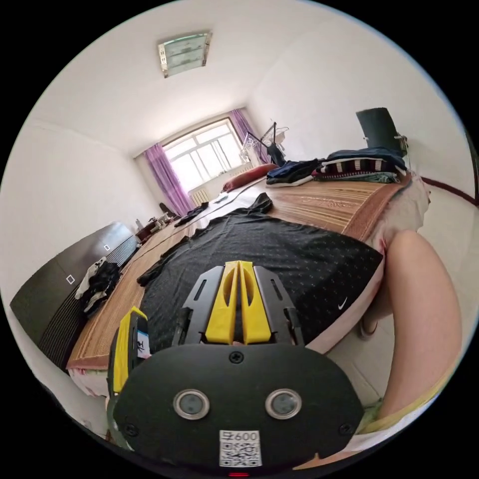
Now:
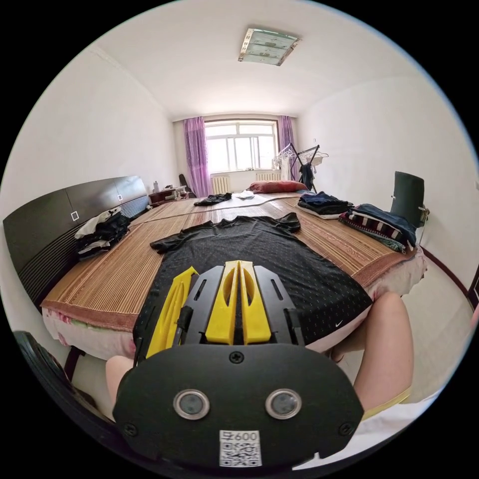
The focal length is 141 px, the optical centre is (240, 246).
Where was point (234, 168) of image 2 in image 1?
[208, 177]
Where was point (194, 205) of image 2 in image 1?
[175, 226]
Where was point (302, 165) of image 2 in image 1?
[268, 148]
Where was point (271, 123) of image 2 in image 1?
[224, 122]
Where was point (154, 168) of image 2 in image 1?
[131, 208]
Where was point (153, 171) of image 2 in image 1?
[131, 211]
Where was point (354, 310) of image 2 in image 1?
[359, 277]
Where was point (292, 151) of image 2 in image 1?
[252, 139]
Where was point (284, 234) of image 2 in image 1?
[256, 218]
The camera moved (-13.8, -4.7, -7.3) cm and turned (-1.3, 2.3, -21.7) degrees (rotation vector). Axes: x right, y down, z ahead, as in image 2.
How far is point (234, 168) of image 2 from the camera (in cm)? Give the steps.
In image 1: (208, 177)
Lens distortion: too large to triangulate
Depth ≈ 444.6 cm
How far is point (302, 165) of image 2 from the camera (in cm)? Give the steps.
In image 1: (268, 148)
Lens distortion: too large to triangulate
Depth ≈ 280.6 cm
